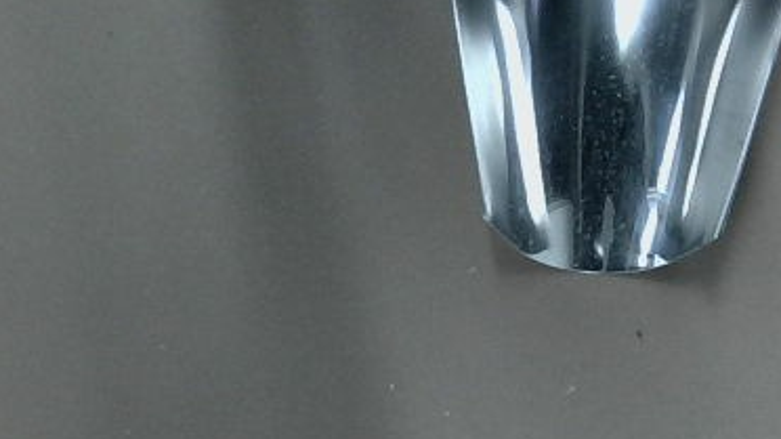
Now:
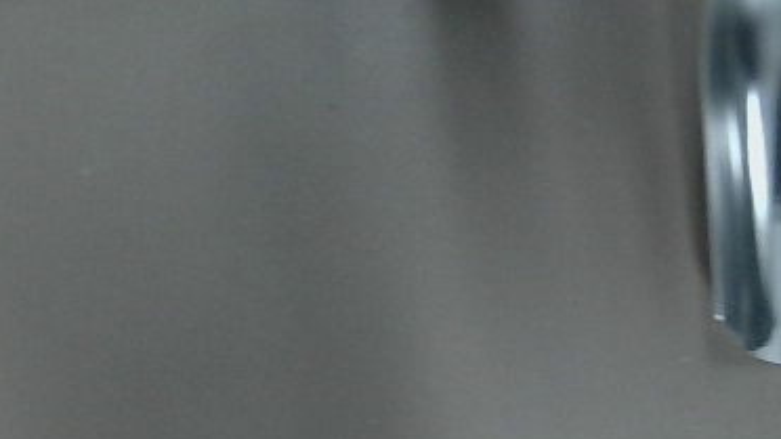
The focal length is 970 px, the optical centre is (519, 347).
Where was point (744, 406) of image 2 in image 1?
[529, 314]
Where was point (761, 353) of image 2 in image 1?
[542, 259]
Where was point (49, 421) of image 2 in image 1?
out of view
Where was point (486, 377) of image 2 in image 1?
[269, 296]
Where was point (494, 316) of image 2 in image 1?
[274, 234]
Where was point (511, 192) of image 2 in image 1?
[283, 109]
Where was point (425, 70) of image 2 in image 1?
out of view
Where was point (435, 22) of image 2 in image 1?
out of view
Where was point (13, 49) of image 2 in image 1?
out of view
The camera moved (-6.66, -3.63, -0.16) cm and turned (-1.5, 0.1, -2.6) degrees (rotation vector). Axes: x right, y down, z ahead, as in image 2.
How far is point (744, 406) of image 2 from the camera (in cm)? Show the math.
In image 1: (529, 314)
Lens distortion: small
Corrected for the turn = (529, 314) rotated by (1.5, -0.1, 2.6) degrees = (529, 289)
Disparity in x = 529 − 744 = -215 px
Pixels from centre = 529 − 519 = 10 px
Depth = (focal length × move right − pixels from centre × move ahead) / disparity = (970 × (-6.66) − 10 × (-0.16)) / (-215) = (-6460.2 − (-1.6)) / (-215) = -6458.6 / (-215) = 30.0 cm
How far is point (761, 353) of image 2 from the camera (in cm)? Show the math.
In image 1: (542, 259)
Lens distortion: small
Corrected for the turn = (542, 259) rotated by (1.5, -0.1, 2.6) degrees = (545, 234)
Disparity in x = 545 − 761 = -216 px
Pixels from centre = 545 − 519 = 26 px
Depth = (focal length × move right − pixels from centre × move ahead) / disparity = (970 × (-6.66) − 26 × (-0.16)) / (-216) = (-6460.2 − (-4.16)) / (-216) = -6456.04 / (-216) = 29.9 cm
